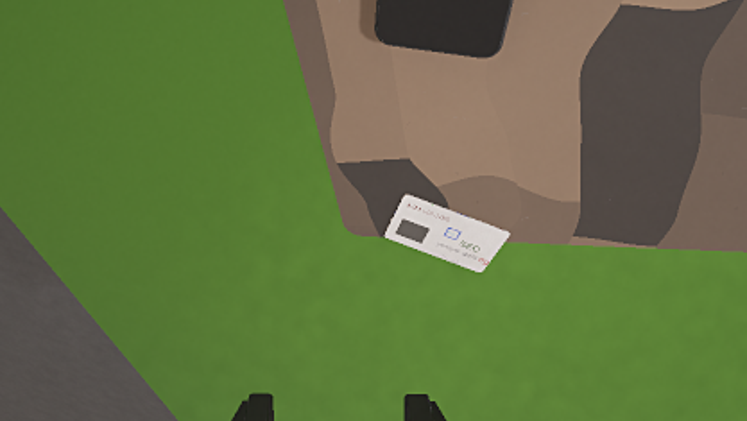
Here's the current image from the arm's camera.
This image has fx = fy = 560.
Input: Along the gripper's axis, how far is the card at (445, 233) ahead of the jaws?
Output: 0.298 m.
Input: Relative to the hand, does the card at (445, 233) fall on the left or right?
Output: Right.
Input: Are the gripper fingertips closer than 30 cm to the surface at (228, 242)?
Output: No.
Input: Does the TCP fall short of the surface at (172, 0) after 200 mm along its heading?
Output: Yes.
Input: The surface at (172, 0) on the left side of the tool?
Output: Yes.
